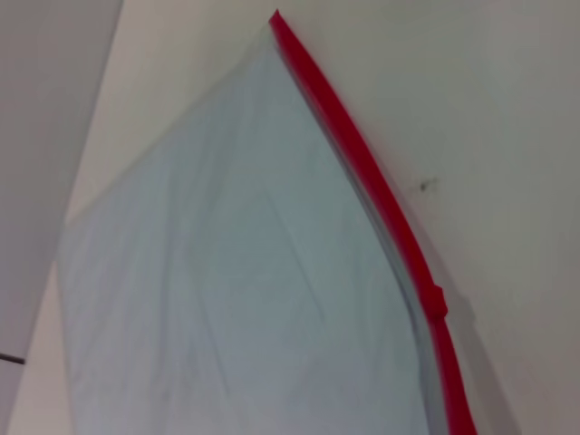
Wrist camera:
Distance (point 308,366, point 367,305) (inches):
1.5
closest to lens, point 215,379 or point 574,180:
point 574,180
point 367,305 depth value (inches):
9.7
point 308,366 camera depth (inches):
9.9
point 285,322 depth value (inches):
10.6
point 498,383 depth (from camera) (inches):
7.8
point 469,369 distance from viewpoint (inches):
8.2
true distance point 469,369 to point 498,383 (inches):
0.5
